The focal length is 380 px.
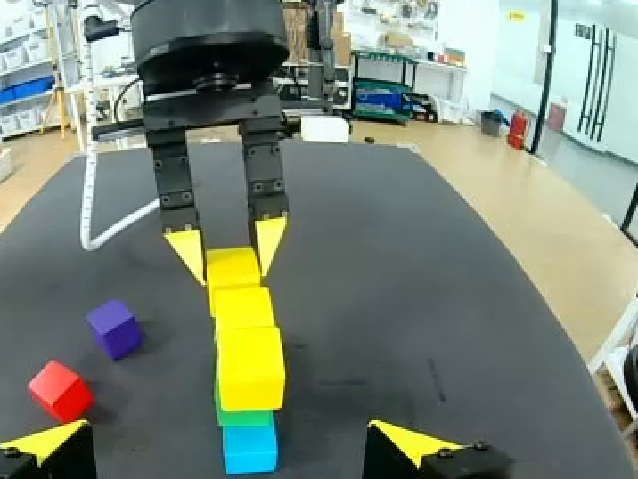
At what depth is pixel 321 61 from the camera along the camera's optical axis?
2356 millimetres

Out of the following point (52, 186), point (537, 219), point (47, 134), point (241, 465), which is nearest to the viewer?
point (241, 465)

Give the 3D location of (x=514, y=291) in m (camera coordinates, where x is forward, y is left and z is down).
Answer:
(0.378, -0.220, 0.048)

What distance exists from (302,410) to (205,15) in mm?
236

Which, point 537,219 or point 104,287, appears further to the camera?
point 537,219

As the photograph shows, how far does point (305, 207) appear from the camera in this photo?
0.48 metres

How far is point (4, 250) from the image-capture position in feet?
1.16

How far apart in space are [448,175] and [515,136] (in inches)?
77.84

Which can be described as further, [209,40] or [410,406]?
[410,406]

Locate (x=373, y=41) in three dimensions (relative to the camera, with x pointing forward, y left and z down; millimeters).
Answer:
(3831, -702, -2238)

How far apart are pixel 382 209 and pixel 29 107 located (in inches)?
177.24

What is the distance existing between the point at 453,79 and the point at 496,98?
2.198 ft

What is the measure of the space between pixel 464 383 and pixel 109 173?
579 mm

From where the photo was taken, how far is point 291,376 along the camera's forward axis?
0.26 m

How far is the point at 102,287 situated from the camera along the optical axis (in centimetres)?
31.8

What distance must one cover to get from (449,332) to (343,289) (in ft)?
0.35

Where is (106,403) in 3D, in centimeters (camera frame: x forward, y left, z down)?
(21.5, 14.7, 11.4)

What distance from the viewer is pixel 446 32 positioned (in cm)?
385.6

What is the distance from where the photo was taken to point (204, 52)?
5.28 inches

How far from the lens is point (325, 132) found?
2.50 meters

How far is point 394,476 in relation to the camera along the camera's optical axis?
0.08m

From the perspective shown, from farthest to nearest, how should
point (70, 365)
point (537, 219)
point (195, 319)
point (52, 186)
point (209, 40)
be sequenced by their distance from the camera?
1. point (537, 219)
2. point (52, 186)
3. point (195, 319)
4. point (70, 365)
5. point (209, 40)

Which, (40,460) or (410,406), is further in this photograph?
(410,406)
